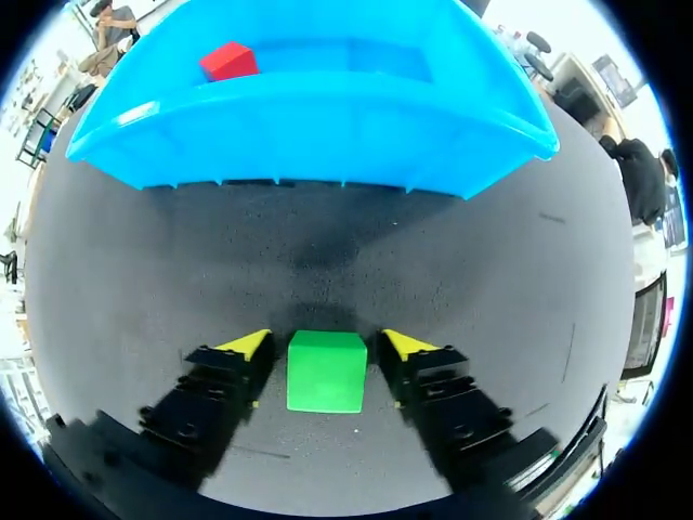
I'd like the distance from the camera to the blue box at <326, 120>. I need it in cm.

6.3 cm

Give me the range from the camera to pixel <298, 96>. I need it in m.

0.050 m

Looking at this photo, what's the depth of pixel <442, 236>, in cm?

11.3 cm

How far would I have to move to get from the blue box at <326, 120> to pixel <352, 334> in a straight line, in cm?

8.9 cm

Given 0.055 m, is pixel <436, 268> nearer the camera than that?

Nope

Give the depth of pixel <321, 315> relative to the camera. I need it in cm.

10.7 cm

